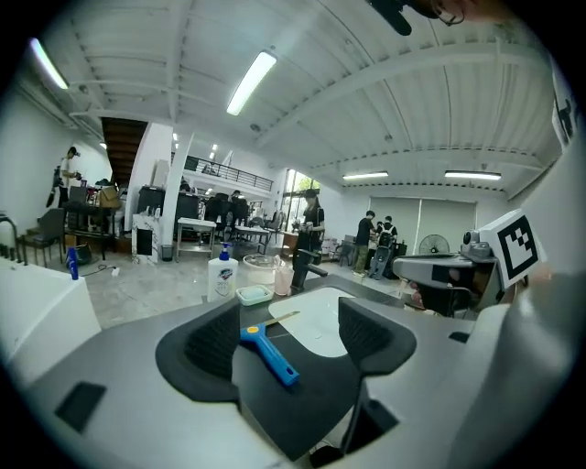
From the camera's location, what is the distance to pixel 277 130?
2.37m

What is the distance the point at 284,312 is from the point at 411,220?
5.27m

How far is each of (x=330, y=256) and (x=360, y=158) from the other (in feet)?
11.06

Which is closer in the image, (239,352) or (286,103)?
(239,352)

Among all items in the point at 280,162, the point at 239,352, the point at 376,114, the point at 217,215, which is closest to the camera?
the point at 239,352

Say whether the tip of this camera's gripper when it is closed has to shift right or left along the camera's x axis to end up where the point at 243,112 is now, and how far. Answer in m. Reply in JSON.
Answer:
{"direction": "left", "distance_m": 0.946}

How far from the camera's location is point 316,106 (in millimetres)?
1599

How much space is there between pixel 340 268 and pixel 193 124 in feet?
17.53

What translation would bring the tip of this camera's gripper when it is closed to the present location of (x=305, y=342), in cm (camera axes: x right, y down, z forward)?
(3.1, 26.4, 22.9)

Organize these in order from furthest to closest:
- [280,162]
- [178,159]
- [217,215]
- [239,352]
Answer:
1. [280,162]
2. [217,215]
3. [178,159]
4. [239,352]

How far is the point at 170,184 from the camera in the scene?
7.184ft

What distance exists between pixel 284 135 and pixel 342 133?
4.245 ft

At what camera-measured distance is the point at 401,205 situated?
402.1 centimetres

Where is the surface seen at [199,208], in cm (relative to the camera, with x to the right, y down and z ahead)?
(-217.8, -56.3, 288.9)

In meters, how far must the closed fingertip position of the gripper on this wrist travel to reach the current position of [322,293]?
0.63

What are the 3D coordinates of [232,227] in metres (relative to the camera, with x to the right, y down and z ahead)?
(-1.533, -0.121, 3.395)

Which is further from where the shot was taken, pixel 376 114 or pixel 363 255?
pixel 363 255

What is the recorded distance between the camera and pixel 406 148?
214.6 cm

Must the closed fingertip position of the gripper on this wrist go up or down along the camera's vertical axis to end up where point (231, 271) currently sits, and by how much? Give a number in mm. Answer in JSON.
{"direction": "down", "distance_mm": 75}

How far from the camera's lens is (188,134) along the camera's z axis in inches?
85.05

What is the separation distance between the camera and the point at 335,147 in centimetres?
294.2

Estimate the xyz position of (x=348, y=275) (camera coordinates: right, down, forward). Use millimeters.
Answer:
(1548, 1180, 3568)

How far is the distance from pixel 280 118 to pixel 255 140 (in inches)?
47.30

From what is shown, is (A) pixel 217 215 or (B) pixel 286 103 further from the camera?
(A) pixel 217 215

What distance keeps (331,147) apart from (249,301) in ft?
11.69

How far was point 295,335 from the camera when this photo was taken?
1.174ft

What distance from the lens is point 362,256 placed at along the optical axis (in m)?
3.66
